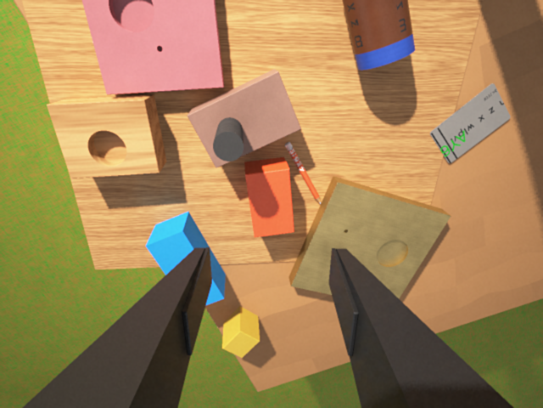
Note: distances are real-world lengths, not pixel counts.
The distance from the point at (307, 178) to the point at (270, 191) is 6.2 cm.
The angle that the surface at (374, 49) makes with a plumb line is 52°.
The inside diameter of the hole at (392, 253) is 4.4 cm.
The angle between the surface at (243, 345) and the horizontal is 0°.
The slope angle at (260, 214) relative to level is 0°.
